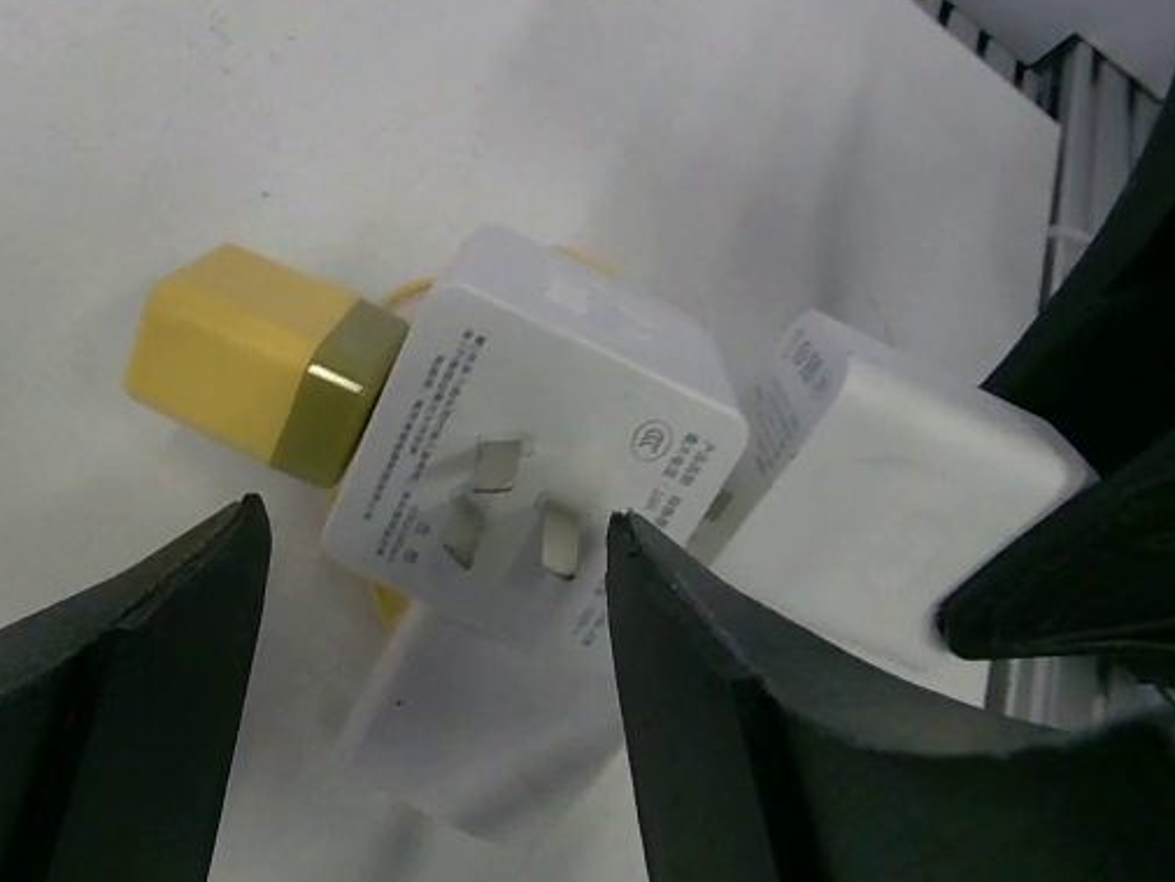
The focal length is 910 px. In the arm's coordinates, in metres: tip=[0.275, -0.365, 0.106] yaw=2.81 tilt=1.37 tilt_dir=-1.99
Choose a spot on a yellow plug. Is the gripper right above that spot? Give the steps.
Yellow plug: pixel (259, 354)
Spot straight below the gripper: (408, 552)
Offset right in the image ≈ -0.031 m
Offset up in the image ≈ 0.031 m
Image right, in the arm's axes = (cos(yaw), sin(yaw)) = (cos(2.81), sin(2.81)) = (-0.946, 0.326)
Image up, in the arm's axes = (-sin(yaw), cos(yaw)) = (-0.326, -0.946)
Move = offset right · image right + offset up · image up = -0.031 · (-0.946, 0.326) + 0.031 · (-0.326, -0.946) = (0.019, -0.039) m
Goal = tip + move = (0.275, -0.365) + (0.019, -0.039) = (0.294, -0.404) m
Length of the move = √(0.019² + (-0.039)²) = 0.043 m
Lined up (within 0.02 m)? 0.043 ≥ 0.02, so no
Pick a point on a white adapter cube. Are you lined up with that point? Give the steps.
White adapter cube: pixel (554, 401)
Spot straight below the gripper: (408, 552)
Offset right in the image ≈ 0.015 m
Offset up in the image ≈ 0.021 m
Image right, in the arm's axes = (cos(yaw), sin(yaw)) = (cos(2.81), sin(2.81)) = (-0.946, 0.326)
Image up, in the arm's axes = (-sin(yaw), cos(yaw)) = (-0.326, -0.946)
Move = offset right · image right + offset up · image up = 0.015 · (-0.946, 0.326) + 0.021 · (-0.326, -0.946) = (-0.021, -0.015) m
Goal = tip + move = (0.275, -0.365) + (-0.021, -0.015) = (0.254, -0.380) m
Length of the move = √((-0.021)² + (-0.015)²) = 0.026 m
Lined up (within 0.02 m)? 0.026 ≥ 0.02, so no
